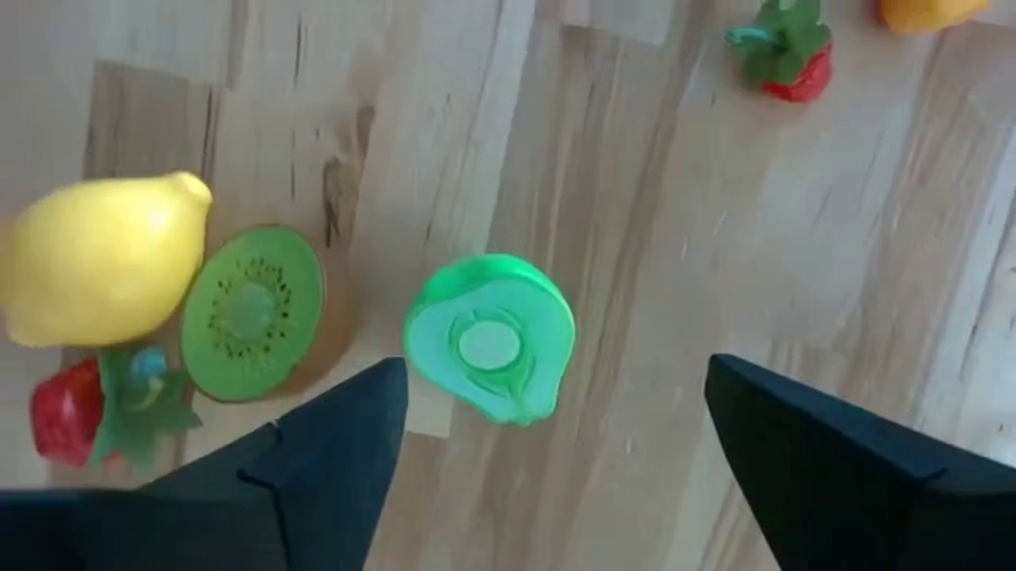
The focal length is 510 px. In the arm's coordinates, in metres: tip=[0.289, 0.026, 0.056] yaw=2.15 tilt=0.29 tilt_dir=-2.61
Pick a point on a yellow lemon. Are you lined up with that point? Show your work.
Yellow lemon: at (103, 259)
Where the gripper would land: (553, 340)
Gap right in the picture: about -0.114 m
Gap up in the picture: about 0.023 m
Picture right, in the arm's axes = (cos(yaw), sin(yaw)) = (cos(2.15), sin(2.15)) = (-0.547, 0.837)
Picture up, in the arm's axes = (-sin(yaw), cos(yaw)) = (-0.837, -0.547)
Move = gap right * picture right + gap up * picture up = -0.114 * (-0.547, 0.837) + 0.023 * (-0.837, -0.547) = (0.043, -0.108) m
New position = tip + move = (0.289, 0.026) + (0.043, -0.108) = (0.332, -0.082) m
Length of the move = sqrt(0.043^2 + (-0.108)^2) = 0.116 m
Lined up (within 0.02 m)? 0.116 >= 0.02, so no
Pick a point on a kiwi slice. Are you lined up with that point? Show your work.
Kiwi slice: at (251, 311)
Where the gripper would land: (553, 340)
Gap right in the picture: about -0.080 m
Gap up in the picture: about 0.009 m
Picture right, in the arm's axes = (cos(yaw), sin(yaw)) = (cos(2.15), sin(2.15)) = (-0.547, 0.837)
Picture up, in the arm's axes = (-sin(yaw), cos(yaw)) = (-0.837, -0.547)
Move = gap right * picture right + gap up * picture up = -0.080 * (-0.547, 0.837) + 0.009 * (-0.837, -0.547) = (0.036, -0.072) m
New position = tip + move = (0.289, 0.026) + (0.036, -0.072) = (0.325, -0.046) m
Length of the move = sqrt(0.036^2 + (-0.072)^2) = 0.080 m
Lined up (within 0.02 m)? 0.080 >= 0.02, so no
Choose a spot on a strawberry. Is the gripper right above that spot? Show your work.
Strawberry: at (72, 416)
Where the gripper would land: (553, 340)
Gap right in the picture: about -0.129 m
Gap up in the picture: about -0.020 m
Picture right, in the arm's axes = (cos(yaw), sin(yaw)) = (cos(2.15), sin(2.15)) = (-0.547, 0.837)
Picture up, in the arm's axes = (-sin(yaw), cos(yaw)) = (-0.837, -0.547)
Move = gap right * picture right + gap up * picture up = -0.129 * (-0.547, 0.837) + (-0.020) * (-0.837, -0.547) = (0.087, -0.097) m
New position = tip + move = (0.289, 0.026) + (0.087, -0.097) = (0.376, -0.071) m
Length of the move = sqrt(0.087^2 + (-0.097)^2) = 0.130 m
Lined up (within 0.02 m)? 0.130 >= 0.02, so no
